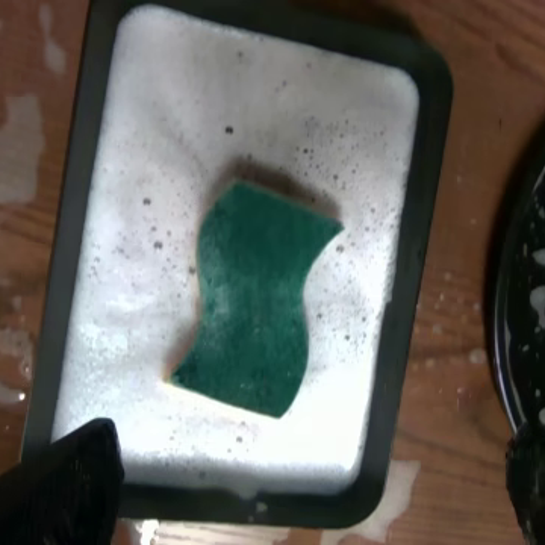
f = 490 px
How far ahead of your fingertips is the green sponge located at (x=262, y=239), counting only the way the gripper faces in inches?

Ignoring sideways offset, the green sponge is ahead of the fingertips along the gripper's axis by 6.7 inches.

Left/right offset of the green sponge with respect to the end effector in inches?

The lateral move that lines the hand up with the green sponge is 1.1 inches to the left.

